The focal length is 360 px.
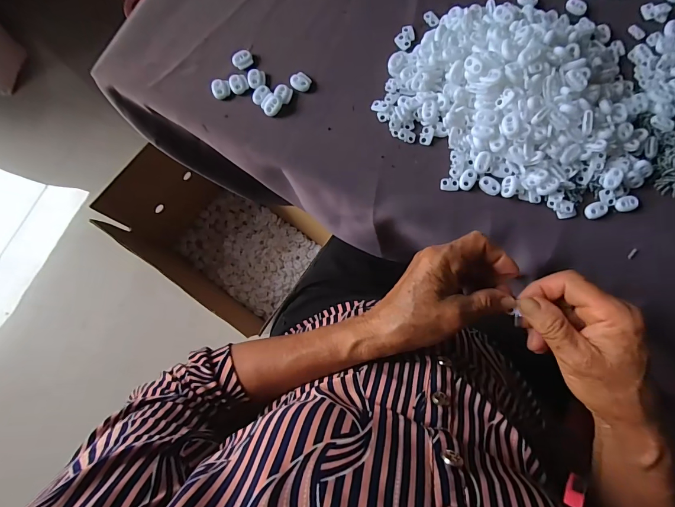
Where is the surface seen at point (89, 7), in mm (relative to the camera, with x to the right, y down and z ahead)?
(-807, -799, 1173)

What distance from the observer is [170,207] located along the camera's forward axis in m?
0.777

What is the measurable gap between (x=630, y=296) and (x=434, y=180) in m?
0.225

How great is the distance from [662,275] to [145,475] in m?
0.469

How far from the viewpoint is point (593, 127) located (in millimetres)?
350

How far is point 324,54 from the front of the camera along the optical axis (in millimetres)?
400

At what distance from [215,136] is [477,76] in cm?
27.4

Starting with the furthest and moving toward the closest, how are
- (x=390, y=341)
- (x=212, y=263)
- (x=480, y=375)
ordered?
(x=212, y=263)
(x=480, y=375)
(x=390, y=341)

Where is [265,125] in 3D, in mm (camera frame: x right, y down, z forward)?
(-76, -136, 384)

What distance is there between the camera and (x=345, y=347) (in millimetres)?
275

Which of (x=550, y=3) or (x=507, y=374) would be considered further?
(x=550, y=3)

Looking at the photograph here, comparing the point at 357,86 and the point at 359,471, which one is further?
the point at 357,86

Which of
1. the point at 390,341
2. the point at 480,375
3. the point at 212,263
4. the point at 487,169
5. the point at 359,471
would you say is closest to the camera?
the point at 359,471

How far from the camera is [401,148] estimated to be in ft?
1.245

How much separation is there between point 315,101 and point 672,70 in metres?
0.391

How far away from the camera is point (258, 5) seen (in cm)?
41.2

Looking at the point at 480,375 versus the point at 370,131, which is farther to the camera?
the point at 370,131

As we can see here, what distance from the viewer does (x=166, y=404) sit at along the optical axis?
0.268 metres

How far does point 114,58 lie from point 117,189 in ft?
0.964

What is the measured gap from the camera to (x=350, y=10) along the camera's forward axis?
409 mm

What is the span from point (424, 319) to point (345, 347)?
0.064 m

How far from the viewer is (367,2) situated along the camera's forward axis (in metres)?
0.412

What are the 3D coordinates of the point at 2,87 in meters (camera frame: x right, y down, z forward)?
(-0.883, -0.436, 0.949)
